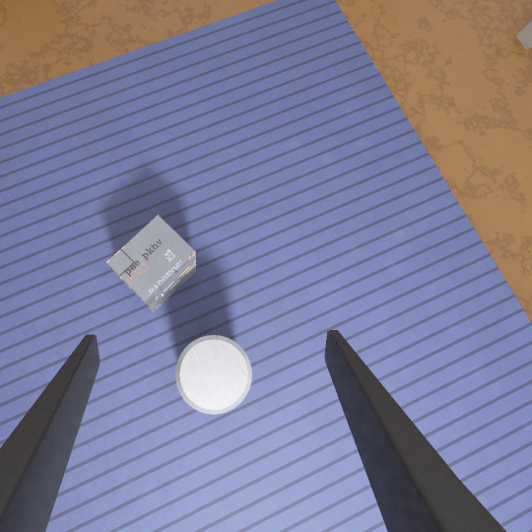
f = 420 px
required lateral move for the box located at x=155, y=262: left
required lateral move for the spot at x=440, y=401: right
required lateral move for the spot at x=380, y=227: right
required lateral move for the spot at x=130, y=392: left
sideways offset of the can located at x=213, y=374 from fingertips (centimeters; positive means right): 0.3
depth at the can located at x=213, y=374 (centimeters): 35.6
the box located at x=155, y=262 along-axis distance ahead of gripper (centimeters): 25.4
